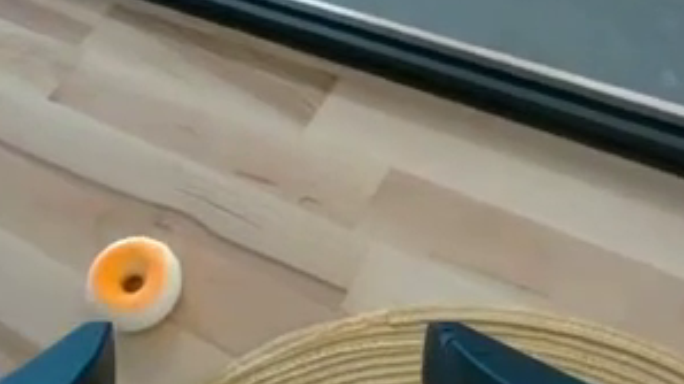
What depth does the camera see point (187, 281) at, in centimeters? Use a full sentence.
From the lens, point (187, 281) is about 37.5 cm away.
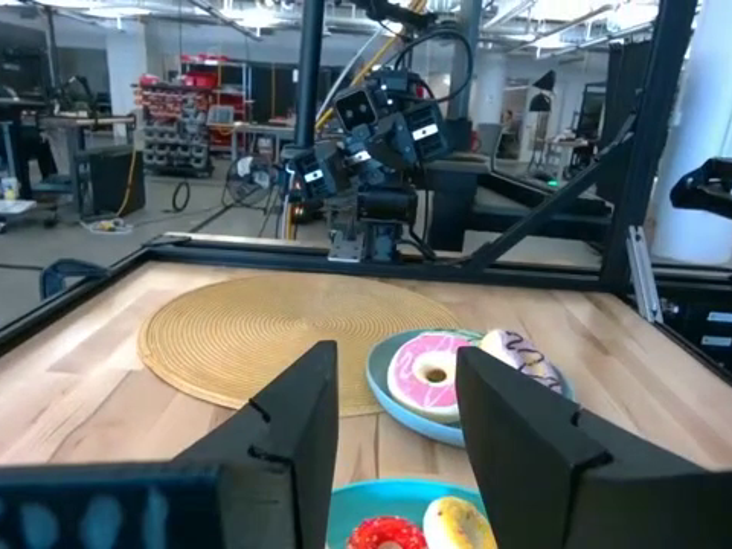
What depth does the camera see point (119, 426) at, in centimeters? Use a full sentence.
From the lens, point (119, 426) is about 37.4 cm away.
